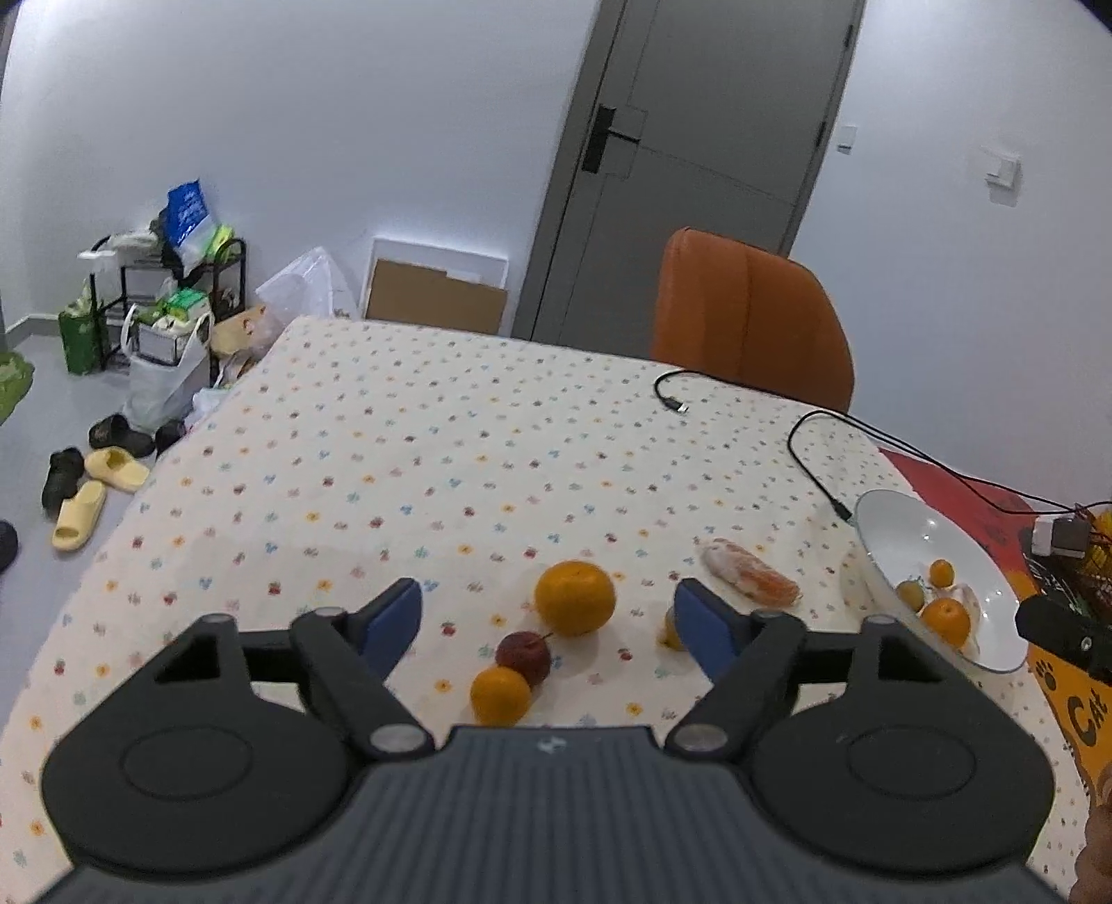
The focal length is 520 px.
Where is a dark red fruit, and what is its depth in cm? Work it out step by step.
Location: (522, 651)
Opposite edges: (503, 640), (550, 670)
Apparent size = √((550 - 503)² + (670 - 640)²) = 56 px
Physical size ≈ 2.4 cm
Depth = focal length × physical size / apparent size = 520 × 2.4 / 56 = 22.3 cm
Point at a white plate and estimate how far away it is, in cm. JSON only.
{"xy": [901, 532], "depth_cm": 37.4}
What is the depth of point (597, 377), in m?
0.495
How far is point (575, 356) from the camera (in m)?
0.518
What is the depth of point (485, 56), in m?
1.168
